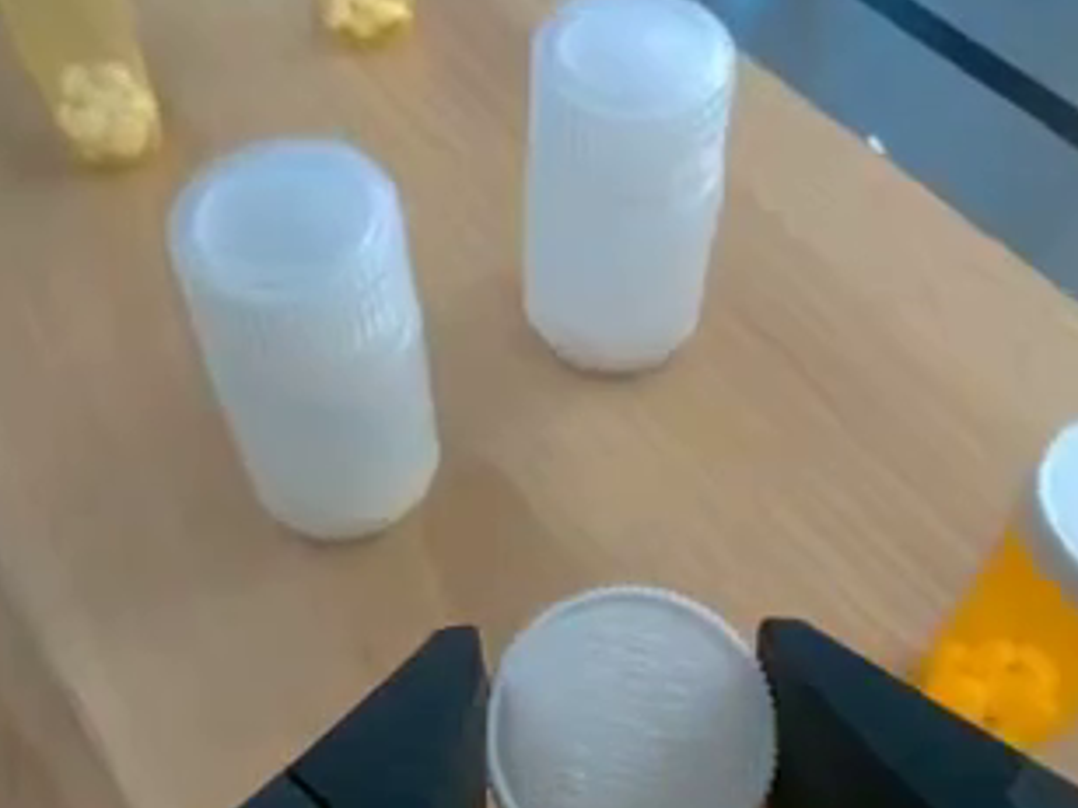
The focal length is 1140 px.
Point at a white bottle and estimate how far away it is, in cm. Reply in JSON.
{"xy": [285, 232], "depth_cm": 15.4}
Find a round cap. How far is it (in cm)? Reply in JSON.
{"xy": [628, 725], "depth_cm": 9.9}
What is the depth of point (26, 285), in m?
0.227
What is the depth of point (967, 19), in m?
1.868
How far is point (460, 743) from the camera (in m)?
0.082
